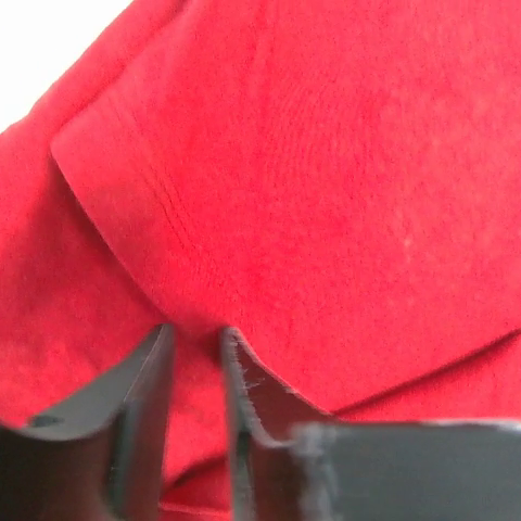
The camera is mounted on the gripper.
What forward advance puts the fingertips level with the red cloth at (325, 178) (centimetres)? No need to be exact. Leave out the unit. 5
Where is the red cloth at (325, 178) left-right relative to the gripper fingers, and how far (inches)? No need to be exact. right: 2
